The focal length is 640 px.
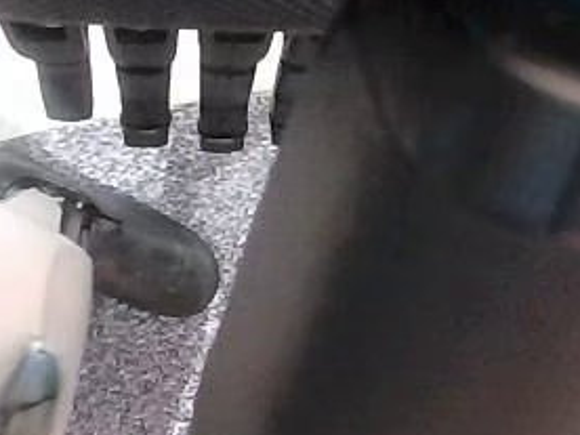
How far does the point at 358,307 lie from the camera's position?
0.06 meters

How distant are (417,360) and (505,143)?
21 millimetres

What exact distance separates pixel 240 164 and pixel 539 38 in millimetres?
424

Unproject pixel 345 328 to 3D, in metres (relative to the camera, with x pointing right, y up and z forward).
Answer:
(0.005, -0.011, 0.064)

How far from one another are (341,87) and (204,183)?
41.3 centimetres

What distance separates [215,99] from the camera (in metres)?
0.19

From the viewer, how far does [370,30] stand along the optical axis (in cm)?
6.2

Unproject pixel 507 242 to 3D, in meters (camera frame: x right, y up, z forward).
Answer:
(0.018, -0.002, 0.059)

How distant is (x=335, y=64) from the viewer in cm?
6.5

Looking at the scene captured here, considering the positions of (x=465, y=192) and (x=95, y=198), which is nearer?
(x=465, y=192)

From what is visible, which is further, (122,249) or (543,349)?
(122,249)

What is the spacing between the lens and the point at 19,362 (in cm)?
17.6

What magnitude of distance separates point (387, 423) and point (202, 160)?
1.365 ft

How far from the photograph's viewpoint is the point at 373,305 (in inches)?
2.48

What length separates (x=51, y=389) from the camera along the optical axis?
0.20 m

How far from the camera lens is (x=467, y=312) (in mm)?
61

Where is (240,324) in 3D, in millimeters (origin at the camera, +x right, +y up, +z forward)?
(-6, -12, 75)

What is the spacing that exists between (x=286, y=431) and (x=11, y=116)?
0.43 meters

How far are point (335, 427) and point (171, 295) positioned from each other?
38.1 centimetres

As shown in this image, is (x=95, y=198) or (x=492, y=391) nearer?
(x=492, y=391)

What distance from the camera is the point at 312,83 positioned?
0.224 feet
